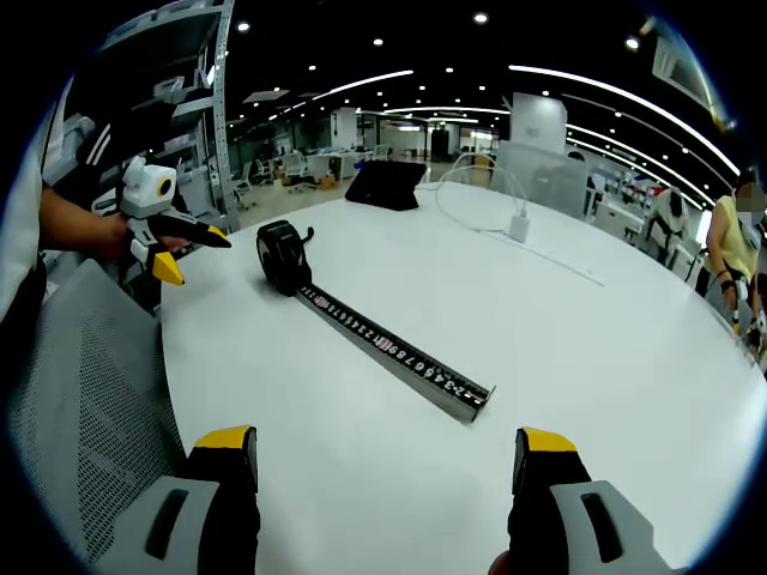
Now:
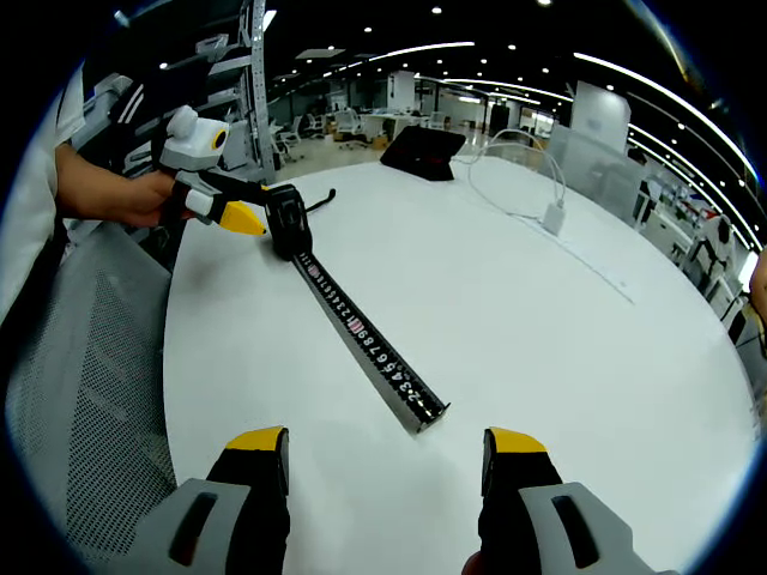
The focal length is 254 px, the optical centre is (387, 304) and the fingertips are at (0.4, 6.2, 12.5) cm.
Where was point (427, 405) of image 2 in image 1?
[474, 395]
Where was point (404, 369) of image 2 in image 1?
[443, 371]
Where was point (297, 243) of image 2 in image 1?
[298, 278]
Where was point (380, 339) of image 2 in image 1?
[412, 350]
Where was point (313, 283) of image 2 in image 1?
[324, 313]
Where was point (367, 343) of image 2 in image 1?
[400, 356]
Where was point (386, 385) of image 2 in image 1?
[431, 388]
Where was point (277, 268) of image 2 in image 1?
[280, 304]
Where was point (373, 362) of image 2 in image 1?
[413, 371]
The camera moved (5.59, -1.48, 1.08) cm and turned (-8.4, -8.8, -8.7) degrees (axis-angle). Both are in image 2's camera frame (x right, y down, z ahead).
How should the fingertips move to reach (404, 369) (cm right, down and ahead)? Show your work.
In image 1: (443, 371)
Lens distortion: small
With the camera's turn undone = (443, 371) rotated by (8.4, 8.8, 8.7) degrees = (475, 345)
Disparity in x = 475 − 404 = 71 px
Pixels from centre = 475 − 387 = 88 px
Depth = (focal length × move right − pixels from centre × move ahead) / disparity = (254 × 5.59 − 88 × 1.08) / 71 = (1419.86 − 95.04) / 71 = 1324.82 / 71 = 18.7 cm
Right of the camera ≈ 1.3 cm
Down from the camera ≈ 4.9 cm
Offset = (right, down, depth) − fingertips = (1.3, 4.9, 18.7) − (0.4, 6.2, 12.5) = (0.9, -1.3, 6.2) cm
Would the fingertips close on that exact spot? no
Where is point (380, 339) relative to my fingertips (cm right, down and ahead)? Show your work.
In image 1: (412, 350)
Lens distortion: small
With the camera's turn undone = (412, 350) rotated by (8.4, 8.8, 8.7) degrees = (447, 319)
Disparity in x = 447 − 380 = 67 px
Pixels from centre = 447 − 387 = 60 px
Depth = (focal length × move right − pixels from centre × move ahead) / disparity = (254 × 5.59 − 60 × 1.08) / 67 = (1419.86 − 64.8) / 67 = 1355.06 / 67 = 20.2 cm
Right of the camera = (x − centre x) × depth / focal length = (380 − 387) × 20.2 / 254 = -0.6 cm
Down from the camera = (y − centre y) × depth / focal length = (339 − 304) × 20.2 / 254 = 2.8 cm
Offset = (right, down, depth) − fingertips = (-0.6, 2.8, 20.2) − (0.4, 6.2, 12.5) = (-1.0, -3.4, 7.7) cm
Would the fingertips close on that exact spot? no
